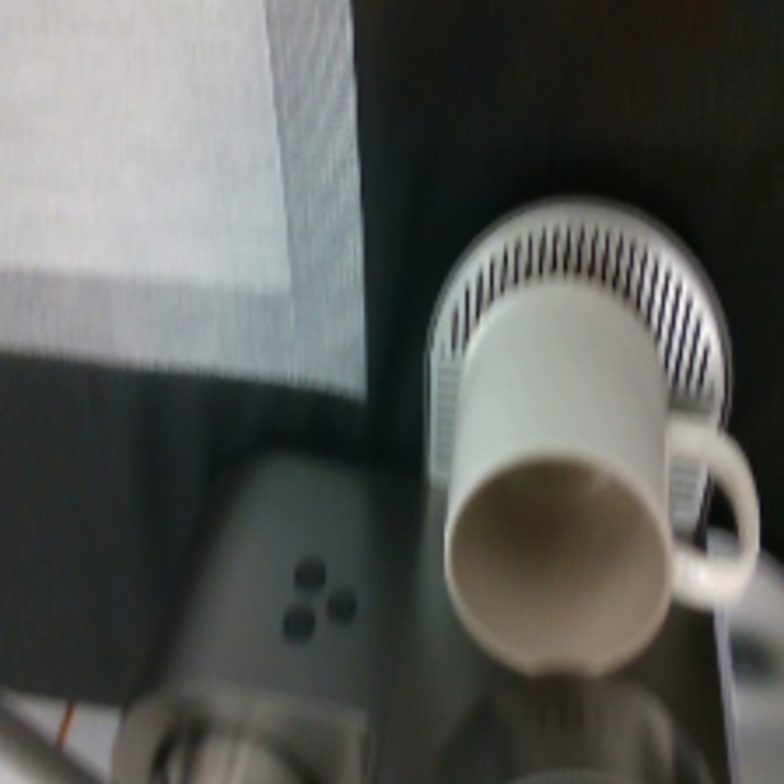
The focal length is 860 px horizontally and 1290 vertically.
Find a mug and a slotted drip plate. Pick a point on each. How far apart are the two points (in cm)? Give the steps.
Mug: pixel (561, 554), depth ~ 42.4 cm
Slotted drip plate: pixel (621, 250), depth ~ 39.5 cm
Gap across the image ~ 9.9 cm
Depth gap = 42.4 - 39.5 = 2.9 cm
Straight-line distance = sqrt(gap across the image**2 + depth gap**2) = sqrt(9.9**2 + 2.9**2) = 10.3 cm
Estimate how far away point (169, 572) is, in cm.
57.5
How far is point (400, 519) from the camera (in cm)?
46.2
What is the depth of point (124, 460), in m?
0.541
